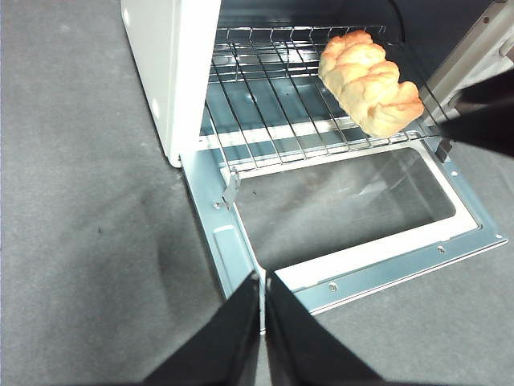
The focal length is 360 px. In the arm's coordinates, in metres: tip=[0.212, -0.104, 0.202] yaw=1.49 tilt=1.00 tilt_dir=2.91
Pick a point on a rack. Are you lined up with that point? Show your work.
Rack: pixel (271, 114)
Going straight down, the gripper lands at: (208, 369)
Offset right in the picture: about 0.048 m
Offset up in the picture: about 0.262 m
Picture right, in the arm's axes = (cos(yaw), sin(yaw)) = (cos(1.49), sin(1.49)) = (0.081, 0.997)
Picture up, in the arm's axes = (-sin(yaw), cos(yaw)) = (-0.997, 0.081)
Move = offset right * picture right + offset up * picture up = 0.048 * (0.081, 0.997) + 0.262 * (-0.997, 0.081) = (-0.257, 0.069) m
Target = tip + move = (0.212, -0.104) + (-0.257, 0.069) = (-0.045, -0.035) m
Length of the move = sqrt((-0.257)^2 + 0.069^2) = 0.266 m
Lined up (within 0.02 m)? 0.266 >= 0.02, so no
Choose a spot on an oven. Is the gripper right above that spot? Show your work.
Oven: pixel (352, 213)
Going straight down, the gripper lands at: (208, 369)
Offset right in the picture: about 0.141 m
Offset up in the picture: about 0.156 m
Picture right, in the arm's axes = (cos(yaw), sin(yaw)) = (cos(1.49), sin(1.49)) = (0.081, 0.997)
Picture up, in the arm's axes = (-sin(yaw), cos(yaw)) = (-0.997, 0.081)
Move = offset right * picture right + offset up * picture up = 0.141 * (0.081, 0.997) + 0.156 * (-0.997, 0.081) = (-0.144, 0.153) m
Target = tip + move = (0.212, -0.104) + (-0.144, 0.153) = (0.068, 0.049) m
Length of the move = sqrt((-0.144)^2 + 0.153^2) = 0.210 m
Lined up (within 0.02 m)? 0.210 >= 0.02, so no
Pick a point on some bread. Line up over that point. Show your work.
Bread: pixel (356, 71)
Going straight down, the gripper lands at: (208, 369)
Offset right in the picture: about 0.111 m
Offset up in the picture: about 0.246 m
Picture right, in the arm's axes = (cos(yaw), sin(yaw)) = (cos(1.49), sin(1.49)) = (0.081, 0.997)
Picture up, in the arm's axes = (-sin(yaw), cos(yaw)) = (-0.997, 0.081)
Move = offset right * picture right + offset up * picture up = 0.111 * (0.081, 0.997) + 0.246 * (-0.997, 0.081) = (-0.236, 0.131) m
Target = tip + move = (0.212, -0.104) + (-0.236, 0.131) = (-0.024, 0.027) m
Length of the move = sqrt((-0.236)^2 + 0.131^2) = 0.270 m
Lined up to begin with (within 0.02 m)? 0.270 >= 0.02, so no
